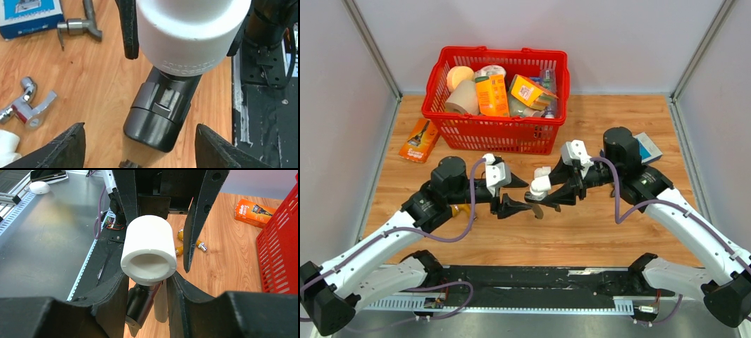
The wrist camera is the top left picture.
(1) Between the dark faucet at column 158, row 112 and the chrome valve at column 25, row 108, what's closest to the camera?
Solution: the dark faucet
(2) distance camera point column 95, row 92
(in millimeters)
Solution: 458 mm
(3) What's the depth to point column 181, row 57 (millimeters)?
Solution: 97 mm
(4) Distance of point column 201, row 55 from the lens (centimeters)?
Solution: 10 cm
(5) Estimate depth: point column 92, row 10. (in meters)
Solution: 0.54 m
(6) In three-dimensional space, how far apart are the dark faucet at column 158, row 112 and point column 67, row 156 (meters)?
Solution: 0.04 m
